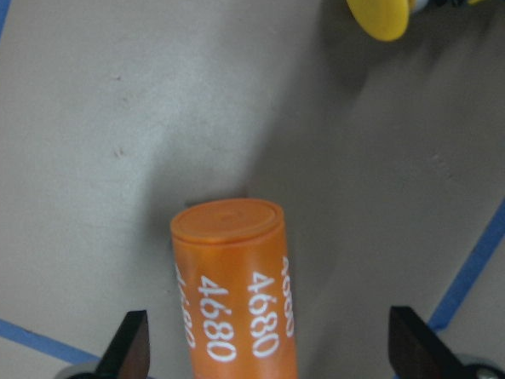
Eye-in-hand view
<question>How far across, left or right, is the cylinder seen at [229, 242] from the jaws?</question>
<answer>left 0.014 m</answer>
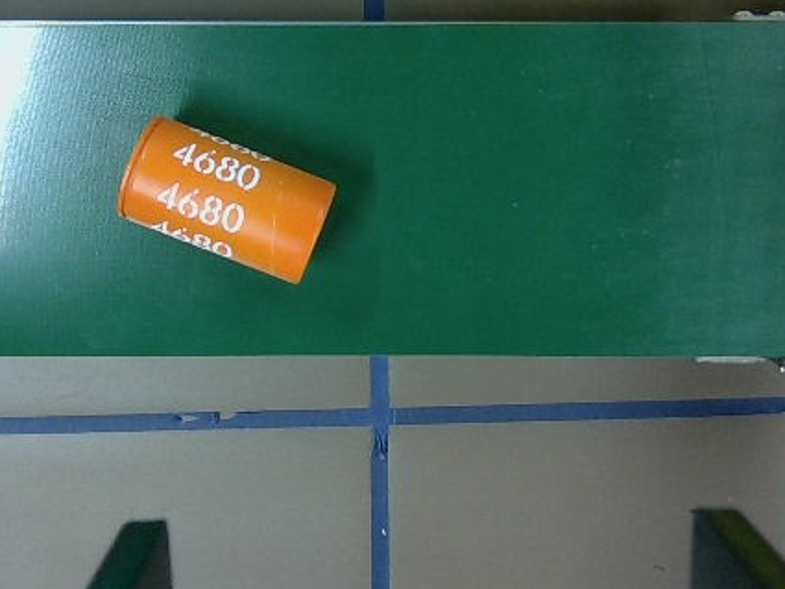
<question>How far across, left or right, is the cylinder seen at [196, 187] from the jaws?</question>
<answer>left 0.080 m</answer>
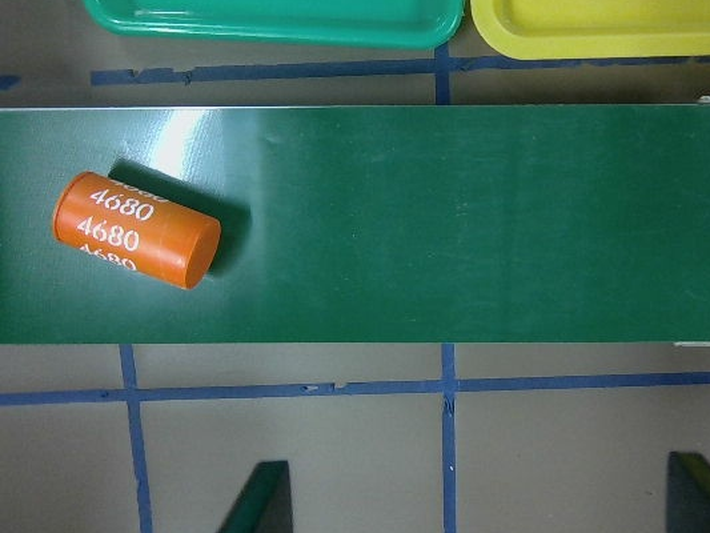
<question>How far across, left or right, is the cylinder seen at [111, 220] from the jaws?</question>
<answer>left 0.199 m</answer>
